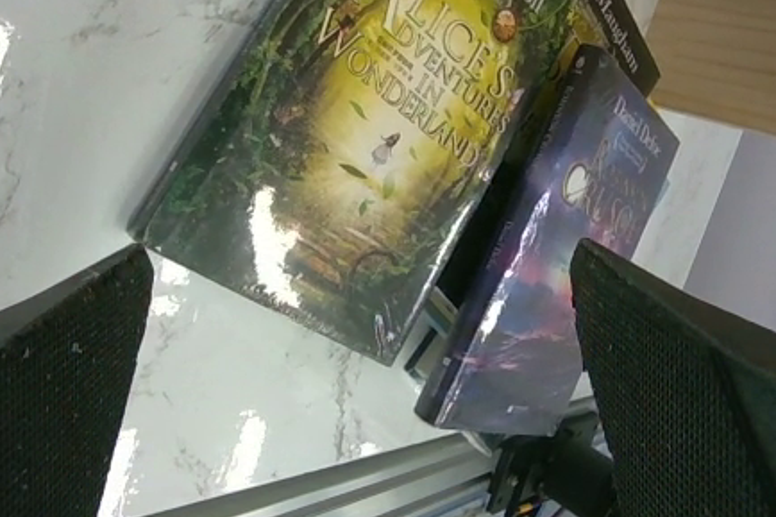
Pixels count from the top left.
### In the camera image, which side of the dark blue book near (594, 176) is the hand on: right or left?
Left

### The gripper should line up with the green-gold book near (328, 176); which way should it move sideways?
Left

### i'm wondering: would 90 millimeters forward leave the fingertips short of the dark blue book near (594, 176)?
Yes

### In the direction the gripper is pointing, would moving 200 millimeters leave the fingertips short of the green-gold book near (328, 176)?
No

